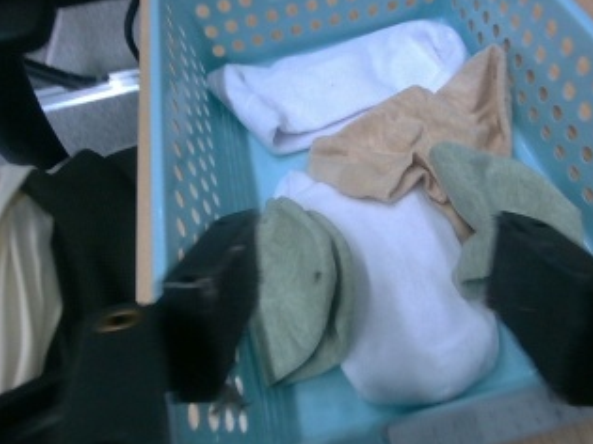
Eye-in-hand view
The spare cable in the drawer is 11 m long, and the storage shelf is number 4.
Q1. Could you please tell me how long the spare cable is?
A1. 11 m

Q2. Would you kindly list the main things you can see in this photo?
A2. I can see a light blue basket, white, tan and green sock-like cloth items, dark gripper fingers, and some black and cream fabric at the left.

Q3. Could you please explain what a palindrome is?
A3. A palindrome is a word or phrase that reads the same forwards and backwards, such as "level".

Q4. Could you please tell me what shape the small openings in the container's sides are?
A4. The small openings are round or oval.

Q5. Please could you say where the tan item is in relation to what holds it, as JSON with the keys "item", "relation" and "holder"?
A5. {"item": "tan cloth item", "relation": "in", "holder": "light blue basket"}

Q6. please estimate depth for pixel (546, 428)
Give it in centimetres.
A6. Looks like 10.7cm.

